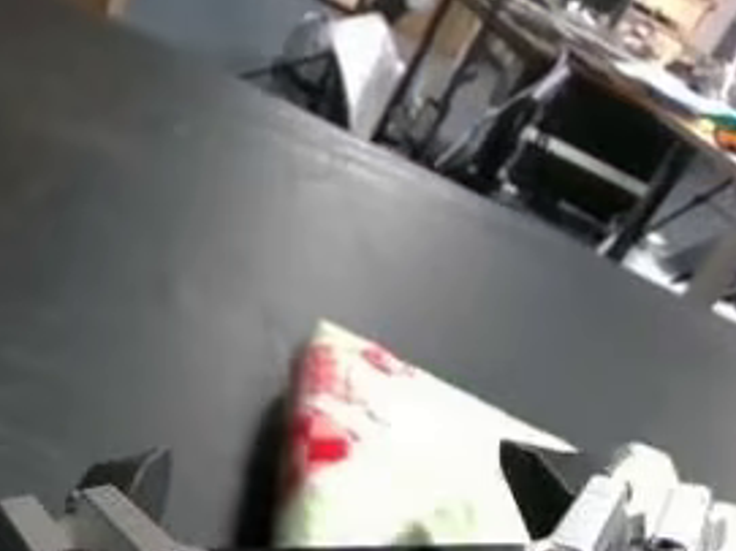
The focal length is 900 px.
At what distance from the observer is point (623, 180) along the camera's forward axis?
405.0 cm

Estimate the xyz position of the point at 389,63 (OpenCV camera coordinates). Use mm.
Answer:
(79, -825, 3480)

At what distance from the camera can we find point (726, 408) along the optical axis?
1.693 ft

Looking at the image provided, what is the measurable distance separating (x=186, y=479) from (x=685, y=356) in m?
0.394

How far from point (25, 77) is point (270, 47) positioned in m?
3.888

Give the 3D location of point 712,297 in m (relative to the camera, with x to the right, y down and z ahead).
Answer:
(0.691, 0.043, 1.848)

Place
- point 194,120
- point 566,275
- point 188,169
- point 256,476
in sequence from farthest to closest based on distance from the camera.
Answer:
point 566,275 → point 194,120 → point 188,169 → point 256,476

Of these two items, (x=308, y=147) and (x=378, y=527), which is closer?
(x=378, y=527)

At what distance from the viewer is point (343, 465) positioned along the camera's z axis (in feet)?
0.777

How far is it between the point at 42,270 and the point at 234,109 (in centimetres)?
25.6

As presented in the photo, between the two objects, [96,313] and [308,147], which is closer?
[96,313]

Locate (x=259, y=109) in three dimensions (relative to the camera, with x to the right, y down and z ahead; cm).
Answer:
(-6.8, -10.3, 54.9)

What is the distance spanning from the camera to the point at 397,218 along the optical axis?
0.512m

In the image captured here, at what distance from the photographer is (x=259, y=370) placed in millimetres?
308

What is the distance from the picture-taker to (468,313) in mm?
445

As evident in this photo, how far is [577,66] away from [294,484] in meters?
2.162

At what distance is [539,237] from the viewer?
2.006 feet

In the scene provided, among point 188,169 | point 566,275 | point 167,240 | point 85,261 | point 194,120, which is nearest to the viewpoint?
point 85,261

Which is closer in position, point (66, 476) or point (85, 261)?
point (66, 476)

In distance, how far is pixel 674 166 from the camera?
244.3 centimetres

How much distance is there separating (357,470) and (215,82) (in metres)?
0.371

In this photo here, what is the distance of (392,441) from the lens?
0.257m

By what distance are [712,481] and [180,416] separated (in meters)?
0.271
